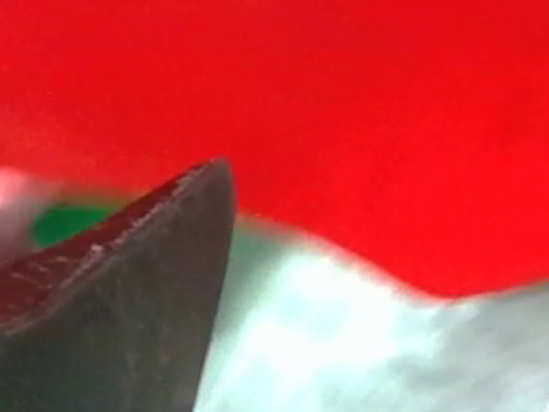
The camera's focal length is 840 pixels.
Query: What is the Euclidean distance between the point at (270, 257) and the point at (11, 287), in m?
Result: That's roughly 0.335 m.
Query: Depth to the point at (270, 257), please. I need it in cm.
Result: The depth is 43.1 cm.
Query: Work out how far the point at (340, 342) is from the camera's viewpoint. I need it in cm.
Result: Close to 38.9 cm.
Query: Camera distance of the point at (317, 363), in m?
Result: 0.396 m, roughly.
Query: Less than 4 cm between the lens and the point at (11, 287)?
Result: no
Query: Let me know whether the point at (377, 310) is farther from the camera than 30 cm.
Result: yes
